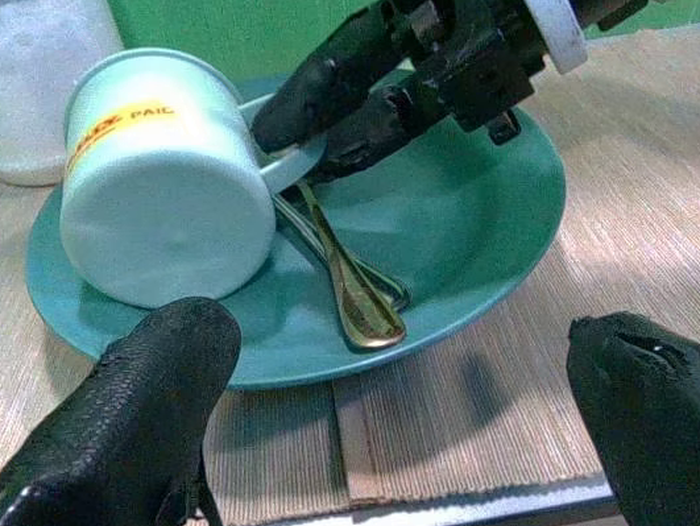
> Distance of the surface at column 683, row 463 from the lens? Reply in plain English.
The camera is 0.067 m from the surface at column 683, row 463.
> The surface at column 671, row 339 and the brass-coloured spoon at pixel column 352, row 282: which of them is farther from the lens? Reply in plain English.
The brass-coloured spoon at pixel column 352, row 282 is more distant.
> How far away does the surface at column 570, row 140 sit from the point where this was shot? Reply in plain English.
Roughly 0.278 m from the viewpoint.
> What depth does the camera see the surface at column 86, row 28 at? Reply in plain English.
Its depth is about 0.293 m.
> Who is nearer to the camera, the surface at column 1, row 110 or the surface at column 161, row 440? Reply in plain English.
It looks like the surface at column 161, row 440 is nearer.
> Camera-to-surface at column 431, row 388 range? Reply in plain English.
It's 0.175 m away.
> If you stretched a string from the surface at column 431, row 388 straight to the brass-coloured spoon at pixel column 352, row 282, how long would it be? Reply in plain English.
About 0.046 m apart.
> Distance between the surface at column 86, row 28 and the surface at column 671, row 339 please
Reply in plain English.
About 0.318 m.
